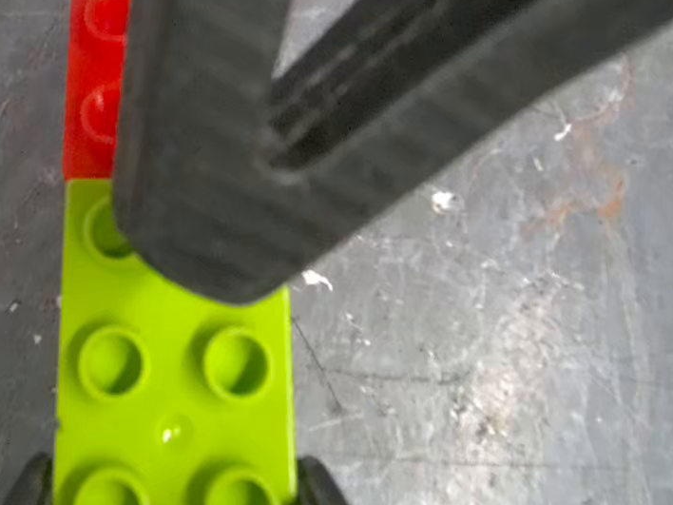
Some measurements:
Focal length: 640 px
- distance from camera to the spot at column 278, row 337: 4 inches
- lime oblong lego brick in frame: Y
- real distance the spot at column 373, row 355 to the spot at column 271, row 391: 3 inches
